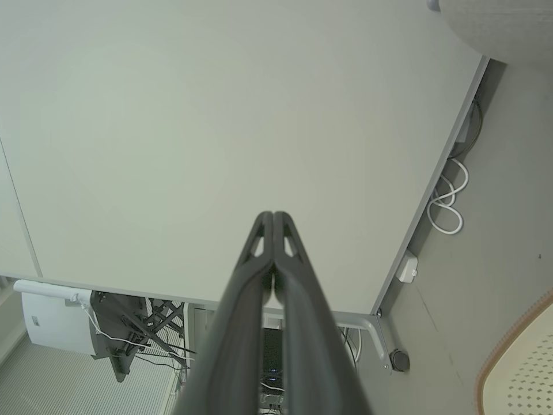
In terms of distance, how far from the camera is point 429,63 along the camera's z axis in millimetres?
626

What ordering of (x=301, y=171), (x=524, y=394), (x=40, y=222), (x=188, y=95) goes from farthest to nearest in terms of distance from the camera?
(x=40, y=222) > (x=301, y=171) > (x=188, y=95) > (x=524, y=394)

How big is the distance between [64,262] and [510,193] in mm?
1281

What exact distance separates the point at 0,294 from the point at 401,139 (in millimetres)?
2671

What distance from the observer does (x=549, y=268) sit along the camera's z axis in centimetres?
49.6

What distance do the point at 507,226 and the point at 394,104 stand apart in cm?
36.9

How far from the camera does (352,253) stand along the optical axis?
0.899 meters

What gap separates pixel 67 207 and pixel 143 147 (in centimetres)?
32.8

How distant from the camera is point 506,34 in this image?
0.265m

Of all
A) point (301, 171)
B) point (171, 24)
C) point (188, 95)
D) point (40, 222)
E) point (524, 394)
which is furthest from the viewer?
point (40, 222)

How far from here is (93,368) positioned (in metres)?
2.122

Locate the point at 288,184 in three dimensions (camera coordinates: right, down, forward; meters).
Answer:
(0.032, -0.064, 0.778)

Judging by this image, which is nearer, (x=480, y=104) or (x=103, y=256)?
(x=480, y=104)

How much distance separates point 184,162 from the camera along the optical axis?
0.747m

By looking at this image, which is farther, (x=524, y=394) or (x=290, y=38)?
(x=290, y=38)

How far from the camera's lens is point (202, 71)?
63.5 cm

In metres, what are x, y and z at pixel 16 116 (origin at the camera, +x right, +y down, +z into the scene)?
(-0.658, -0.230, 0.683)

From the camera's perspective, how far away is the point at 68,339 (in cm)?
129.9

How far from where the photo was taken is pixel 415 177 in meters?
0.766

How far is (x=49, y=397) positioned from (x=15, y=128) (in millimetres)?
2243

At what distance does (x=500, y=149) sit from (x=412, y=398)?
29.85 inches

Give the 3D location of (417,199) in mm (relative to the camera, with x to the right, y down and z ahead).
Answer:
(400, -22, 802)
